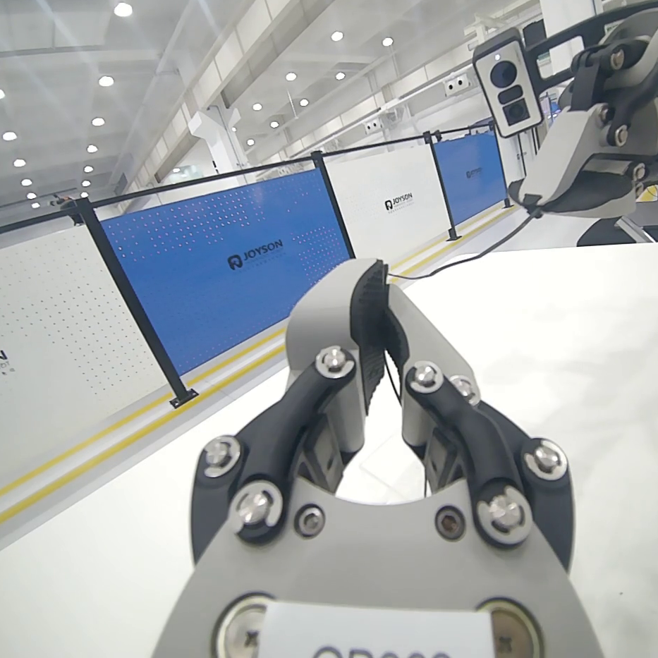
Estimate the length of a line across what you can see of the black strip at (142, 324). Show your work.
Real size ≈ 113.7 cm
Edge pixels: (75, 203), (185, 401)
Size in the image = √((185 − 75)² + (401 − 203)²) = 227 px
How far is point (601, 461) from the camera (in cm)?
22.2
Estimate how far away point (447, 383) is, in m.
0.088
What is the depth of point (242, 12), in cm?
456.4
